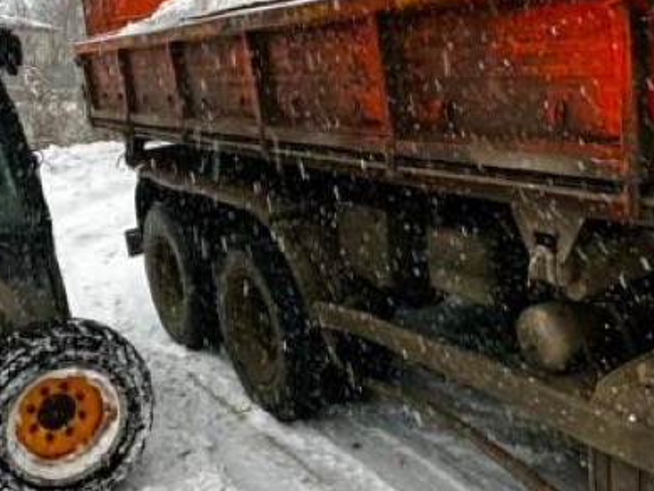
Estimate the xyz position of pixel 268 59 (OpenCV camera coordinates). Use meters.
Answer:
(-0.24, -0.76, 3.69)

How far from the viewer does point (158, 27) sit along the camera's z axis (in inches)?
186

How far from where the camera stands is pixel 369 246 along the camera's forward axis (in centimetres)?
383

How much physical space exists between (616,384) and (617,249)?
0.40 metres

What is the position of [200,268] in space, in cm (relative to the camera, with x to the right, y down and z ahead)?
(-73, 11, 542)

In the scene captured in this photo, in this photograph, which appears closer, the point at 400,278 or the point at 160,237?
the point at 400,278

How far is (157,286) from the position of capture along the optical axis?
19.7 feet

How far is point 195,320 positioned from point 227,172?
1.13 m

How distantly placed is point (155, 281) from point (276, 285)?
1.82m

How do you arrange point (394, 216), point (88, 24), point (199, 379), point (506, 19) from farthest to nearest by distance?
1. point (88, 24)
2. point (199, 379)
3. point (394, 216)
4. point (506, 19)

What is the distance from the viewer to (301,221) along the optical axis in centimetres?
418

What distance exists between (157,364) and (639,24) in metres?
3.95

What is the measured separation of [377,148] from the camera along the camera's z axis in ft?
10.4

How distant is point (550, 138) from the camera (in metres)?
2.47

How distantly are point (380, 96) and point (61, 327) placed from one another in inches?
61.2

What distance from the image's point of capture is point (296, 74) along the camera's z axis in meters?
3.55

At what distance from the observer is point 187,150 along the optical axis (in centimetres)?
544

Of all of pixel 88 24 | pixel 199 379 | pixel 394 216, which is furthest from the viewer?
pixel 88 24

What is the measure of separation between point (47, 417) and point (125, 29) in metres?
2.69

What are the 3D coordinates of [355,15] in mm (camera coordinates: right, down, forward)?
(95, -771, 3007)

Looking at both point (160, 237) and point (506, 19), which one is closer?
point (506, 19)

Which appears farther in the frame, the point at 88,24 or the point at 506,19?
the point at 88,24

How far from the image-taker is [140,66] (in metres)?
5.05
